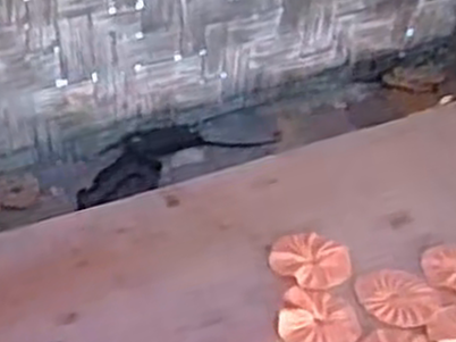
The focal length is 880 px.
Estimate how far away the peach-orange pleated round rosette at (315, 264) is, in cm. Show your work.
Edge pixels: (272, 245), (350, 278)
Actual size ~ 8.1 cm
Apparent size = sqrt((350 - 272)**2 + (278 - 245)**2) = 85 px
Distance from the camera = focal length * actual size / apparent size = 880 * 8.1 / 85 = 83.9 cm
